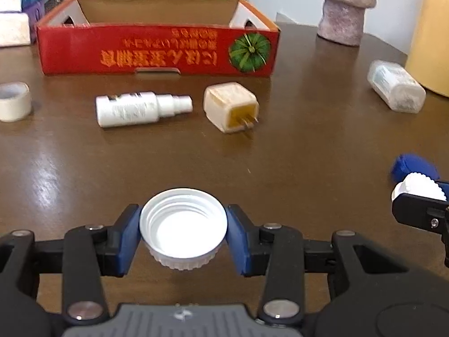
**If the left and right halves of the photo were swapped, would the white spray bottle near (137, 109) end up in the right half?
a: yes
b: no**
a

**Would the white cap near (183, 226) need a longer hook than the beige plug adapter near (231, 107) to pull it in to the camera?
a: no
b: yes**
a

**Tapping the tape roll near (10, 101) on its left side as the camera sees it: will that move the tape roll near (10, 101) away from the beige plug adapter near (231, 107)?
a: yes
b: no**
b

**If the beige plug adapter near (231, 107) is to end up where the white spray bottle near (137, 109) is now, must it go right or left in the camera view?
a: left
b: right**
a

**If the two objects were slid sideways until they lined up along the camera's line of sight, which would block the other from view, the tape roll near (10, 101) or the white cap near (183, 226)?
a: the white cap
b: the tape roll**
a

